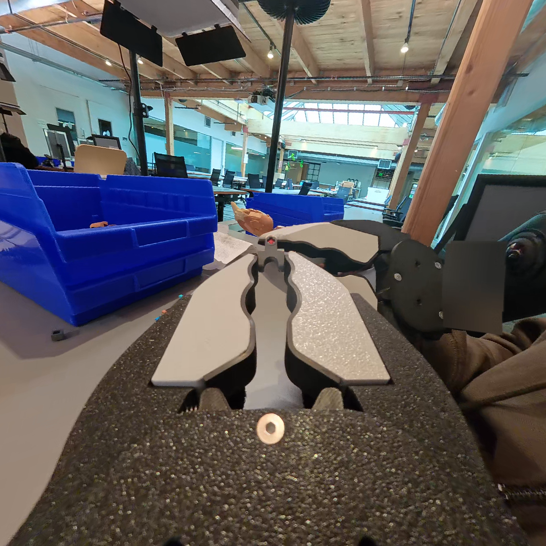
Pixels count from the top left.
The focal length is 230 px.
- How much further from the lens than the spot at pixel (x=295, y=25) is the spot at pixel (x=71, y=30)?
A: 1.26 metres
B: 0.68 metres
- B
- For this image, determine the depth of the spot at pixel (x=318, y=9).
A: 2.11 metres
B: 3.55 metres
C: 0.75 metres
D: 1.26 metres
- D
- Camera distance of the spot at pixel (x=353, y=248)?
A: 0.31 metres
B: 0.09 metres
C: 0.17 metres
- C
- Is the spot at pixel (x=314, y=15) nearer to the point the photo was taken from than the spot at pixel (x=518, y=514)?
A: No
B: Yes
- A
